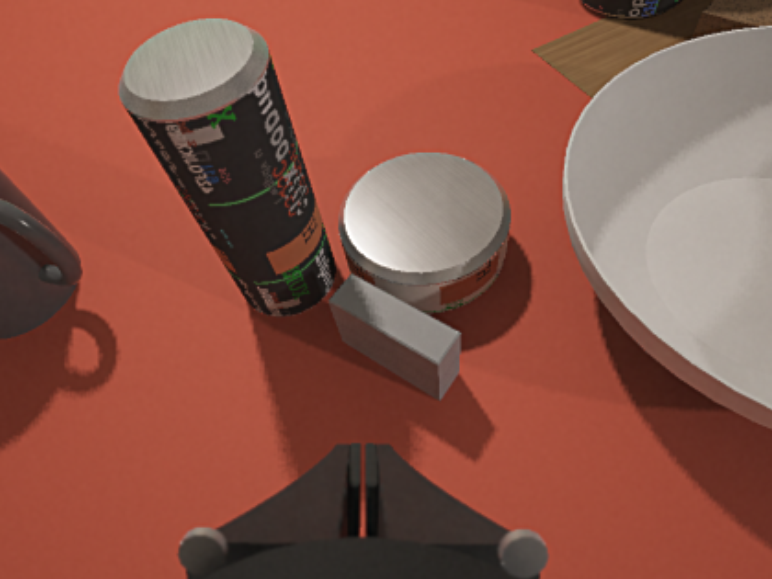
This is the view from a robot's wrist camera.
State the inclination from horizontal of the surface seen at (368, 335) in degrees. 89
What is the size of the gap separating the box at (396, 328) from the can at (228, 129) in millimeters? 23
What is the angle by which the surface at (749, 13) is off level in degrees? 2
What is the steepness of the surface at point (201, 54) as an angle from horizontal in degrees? 0
